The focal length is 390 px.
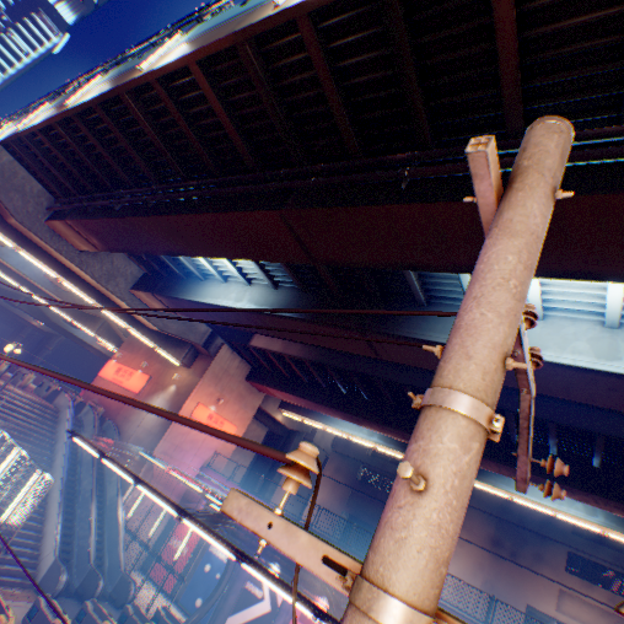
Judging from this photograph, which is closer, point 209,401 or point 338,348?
point 338,348

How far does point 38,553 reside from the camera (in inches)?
752

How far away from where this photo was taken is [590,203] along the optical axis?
5.95m

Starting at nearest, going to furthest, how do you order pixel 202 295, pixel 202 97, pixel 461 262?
pixel 461 262 → pixel 202 97 → pixel 202 295

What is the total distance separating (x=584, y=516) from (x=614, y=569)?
1629 centimetres

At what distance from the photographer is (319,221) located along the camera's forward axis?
9747 millimetres

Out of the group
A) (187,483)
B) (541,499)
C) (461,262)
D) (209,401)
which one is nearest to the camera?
(461,262)

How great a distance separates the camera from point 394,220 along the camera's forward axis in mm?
8423

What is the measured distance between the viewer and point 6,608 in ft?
43.0

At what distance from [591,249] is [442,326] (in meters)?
5.80

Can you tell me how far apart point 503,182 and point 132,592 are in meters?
24.6

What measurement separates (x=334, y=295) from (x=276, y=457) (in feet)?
45.5

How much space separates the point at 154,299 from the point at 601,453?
23817 millimetres

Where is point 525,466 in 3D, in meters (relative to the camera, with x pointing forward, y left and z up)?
(3.08, -1.74, -1.25)

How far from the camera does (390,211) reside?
8.28m

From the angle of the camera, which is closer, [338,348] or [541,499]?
[338,348]

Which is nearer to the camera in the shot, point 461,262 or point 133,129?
point 461,262

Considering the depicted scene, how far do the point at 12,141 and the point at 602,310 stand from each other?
23518 mm

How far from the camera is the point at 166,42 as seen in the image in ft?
41.9

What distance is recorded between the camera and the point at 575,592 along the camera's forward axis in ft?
98.3

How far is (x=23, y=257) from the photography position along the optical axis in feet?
105

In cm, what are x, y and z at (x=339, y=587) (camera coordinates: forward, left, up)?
(118, -9, -83)

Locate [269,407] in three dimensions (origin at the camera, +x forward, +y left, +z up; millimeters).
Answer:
(34370, 3570, -8247)
